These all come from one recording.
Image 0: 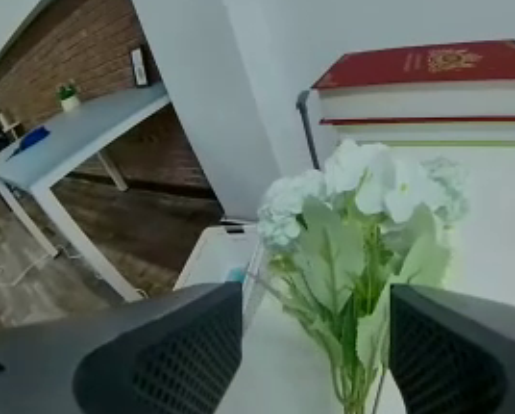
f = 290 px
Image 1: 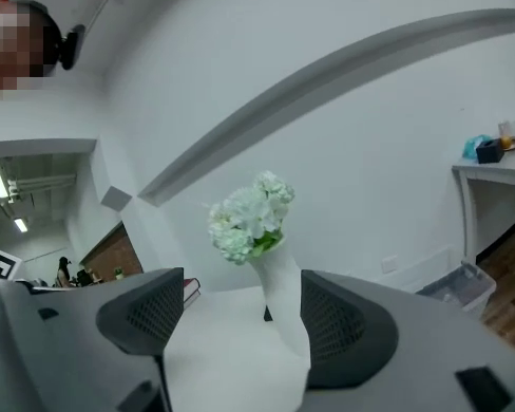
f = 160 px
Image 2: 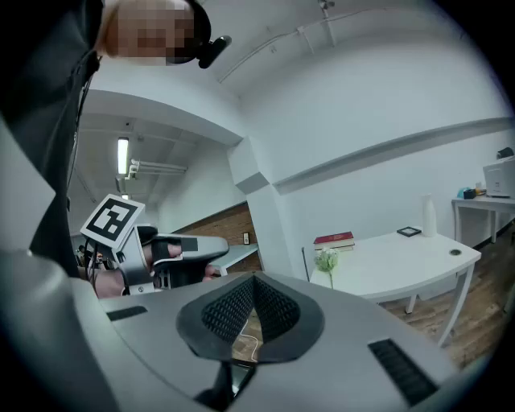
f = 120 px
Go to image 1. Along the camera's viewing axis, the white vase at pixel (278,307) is two hundred thirty-four millimetres out.
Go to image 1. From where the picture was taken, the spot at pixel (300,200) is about eight hundred fifty-eight millimetres away.
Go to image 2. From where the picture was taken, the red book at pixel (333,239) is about seven hundred forty-seven millimetres away.
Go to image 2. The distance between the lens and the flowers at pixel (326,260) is five hundred thirty-four millimetres.
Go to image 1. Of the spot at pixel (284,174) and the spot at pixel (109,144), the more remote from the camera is the spot at pixel (109,144).
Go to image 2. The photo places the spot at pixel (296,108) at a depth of one thousand one hundred fifty millimetres.
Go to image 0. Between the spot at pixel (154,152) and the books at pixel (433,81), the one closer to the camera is the books at pixel (433,81).
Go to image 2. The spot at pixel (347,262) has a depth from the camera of five hundred forty-four millimetres.
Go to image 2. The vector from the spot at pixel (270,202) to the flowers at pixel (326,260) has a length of nine hundred eighty-four millimetres.
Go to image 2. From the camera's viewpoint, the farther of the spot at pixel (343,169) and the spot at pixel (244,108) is the spot at pixel (244,108).
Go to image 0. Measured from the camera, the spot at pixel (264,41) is eight hundred sixty-eight millimetres away.
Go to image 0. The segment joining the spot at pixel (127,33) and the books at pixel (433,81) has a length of one thousand four hundred seventy-seven millimetres.
